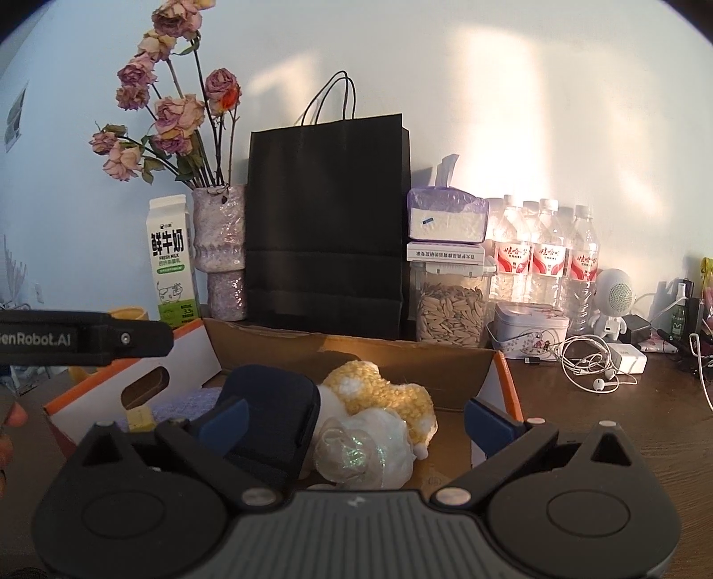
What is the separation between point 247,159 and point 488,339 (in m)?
0.549

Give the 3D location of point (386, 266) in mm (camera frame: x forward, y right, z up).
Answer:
(454, 39, 77)

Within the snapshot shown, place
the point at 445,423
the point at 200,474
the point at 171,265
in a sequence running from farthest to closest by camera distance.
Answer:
the point at 171,265, the point at 445,423, the point at 200,474

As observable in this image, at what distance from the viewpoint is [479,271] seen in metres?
0.407

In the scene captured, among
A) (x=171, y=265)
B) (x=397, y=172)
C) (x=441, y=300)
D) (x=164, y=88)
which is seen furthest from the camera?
(x=164, y=88)

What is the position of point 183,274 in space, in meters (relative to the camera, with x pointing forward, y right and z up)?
(0.511, -0.299, 0.081)

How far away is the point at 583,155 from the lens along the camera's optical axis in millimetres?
416

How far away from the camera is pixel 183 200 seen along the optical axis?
1.628ft

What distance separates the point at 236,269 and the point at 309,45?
457 millimetres

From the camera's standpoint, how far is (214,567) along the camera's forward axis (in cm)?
3.5

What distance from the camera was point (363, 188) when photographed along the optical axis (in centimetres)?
43.3

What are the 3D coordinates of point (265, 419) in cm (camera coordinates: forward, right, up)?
(19.9, -5.8, -6.2)

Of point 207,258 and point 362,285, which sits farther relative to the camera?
point 207,258

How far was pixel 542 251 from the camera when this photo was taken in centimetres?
45.5

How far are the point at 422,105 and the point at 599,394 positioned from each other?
1.680 feet

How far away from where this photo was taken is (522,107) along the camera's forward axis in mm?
419

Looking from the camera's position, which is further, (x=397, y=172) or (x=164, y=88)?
(x=164, y=88)

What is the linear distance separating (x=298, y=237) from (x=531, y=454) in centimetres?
46.5

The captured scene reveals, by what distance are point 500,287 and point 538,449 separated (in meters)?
0.457

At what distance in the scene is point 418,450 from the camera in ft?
0.755

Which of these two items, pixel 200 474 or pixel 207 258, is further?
pixel 207 258

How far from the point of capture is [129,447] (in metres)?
0.062

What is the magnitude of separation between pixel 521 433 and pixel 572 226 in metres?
0.501
